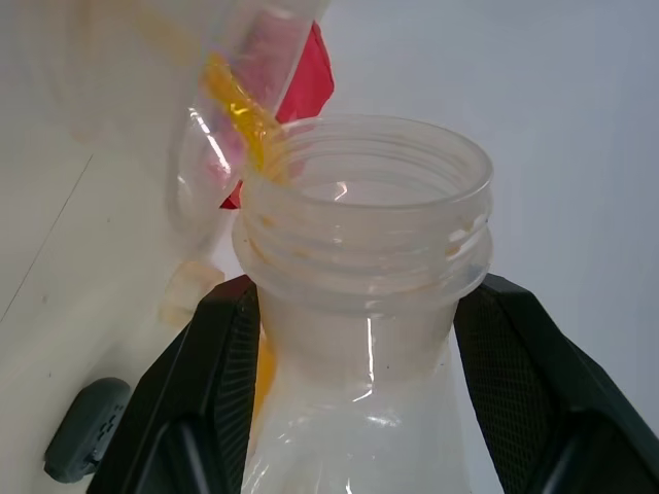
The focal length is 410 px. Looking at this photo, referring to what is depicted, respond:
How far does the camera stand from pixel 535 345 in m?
0.065

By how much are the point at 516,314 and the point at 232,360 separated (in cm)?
5.0

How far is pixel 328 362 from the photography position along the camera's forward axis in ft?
0.299

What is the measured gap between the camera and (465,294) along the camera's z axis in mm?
81

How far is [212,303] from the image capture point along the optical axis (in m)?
0.074

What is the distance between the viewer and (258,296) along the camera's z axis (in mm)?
83

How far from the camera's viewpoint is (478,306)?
0.258ft

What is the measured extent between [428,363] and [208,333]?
0.184 ft

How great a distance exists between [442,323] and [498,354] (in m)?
0.015

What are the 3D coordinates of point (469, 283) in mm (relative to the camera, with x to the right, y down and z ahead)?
(29, 8, 80)

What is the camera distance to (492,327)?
0.074 meters

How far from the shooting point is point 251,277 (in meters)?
0.081

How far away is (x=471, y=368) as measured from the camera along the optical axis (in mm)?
82

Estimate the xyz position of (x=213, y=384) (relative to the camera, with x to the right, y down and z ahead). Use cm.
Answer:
(-1.6, 2.1, 6.0)

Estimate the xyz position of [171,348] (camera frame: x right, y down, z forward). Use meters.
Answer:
(-0.025, 0.017, 0.067)
